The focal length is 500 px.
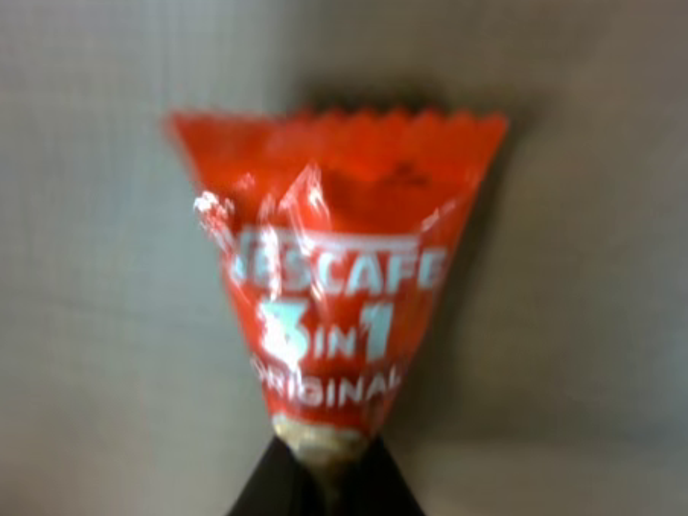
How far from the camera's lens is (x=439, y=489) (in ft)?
0.350

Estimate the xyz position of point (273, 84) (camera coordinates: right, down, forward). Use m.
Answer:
(-0.009, -0.022, 0.062)

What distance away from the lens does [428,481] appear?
106 mm

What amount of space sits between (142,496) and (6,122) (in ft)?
0.454

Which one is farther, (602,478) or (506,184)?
(602,478)

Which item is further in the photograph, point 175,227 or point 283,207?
point 175,227

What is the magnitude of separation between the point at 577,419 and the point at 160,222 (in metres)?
0.077

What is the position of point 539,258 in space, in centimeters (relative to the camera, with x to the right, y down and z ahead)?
(2.6, 0.0, 6.6)

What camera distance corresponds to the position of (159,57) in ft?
0.213

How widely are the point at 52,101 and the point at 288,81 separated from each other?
0.041 meters

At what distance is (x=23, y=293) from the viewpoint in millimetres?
112

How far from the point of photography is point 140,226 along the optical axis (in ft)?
0.282

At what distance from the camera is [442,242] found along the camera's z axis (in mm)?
62

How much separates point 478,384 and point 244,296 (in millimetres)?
44

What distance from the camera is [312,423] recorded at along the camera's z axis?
6.7 centimetres

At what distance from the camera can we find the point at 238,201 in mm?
60

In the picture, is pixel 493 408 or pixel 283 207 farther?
pixel 493 408

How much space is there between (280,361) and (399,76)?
39 millimetres

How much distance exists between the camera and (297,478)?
0.069 meters

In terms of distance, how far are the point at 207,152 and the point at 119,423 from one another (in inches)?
4.33

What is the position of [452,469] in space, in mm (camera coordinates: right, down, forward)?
(22, 43, 101)
